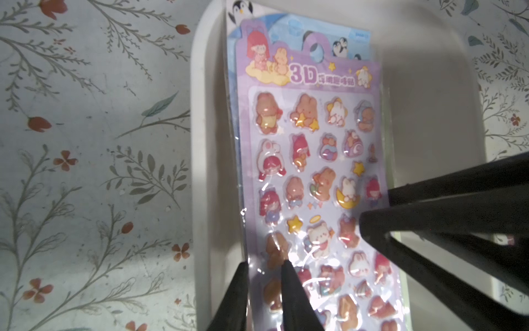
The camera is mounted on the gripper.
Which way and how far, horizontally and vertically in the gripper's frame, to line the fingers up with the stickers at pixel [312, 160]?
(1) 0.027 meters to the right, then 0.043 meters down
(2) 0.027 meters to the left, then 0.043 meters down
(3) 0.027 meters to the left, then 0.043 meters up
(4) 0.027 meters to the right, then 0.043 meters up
(4) 0.027 meters to the right, then 0.043 meters up
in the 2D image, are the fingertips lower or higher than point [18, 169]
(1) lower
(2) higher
(1) lower
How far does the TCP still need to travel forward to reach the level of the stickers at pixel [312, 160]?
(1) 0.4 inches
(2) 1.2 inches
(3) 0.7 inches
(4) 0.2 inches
(2) 1.2 inches
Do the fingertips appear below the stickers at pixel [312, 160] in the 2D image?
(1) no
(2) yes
(2) yes
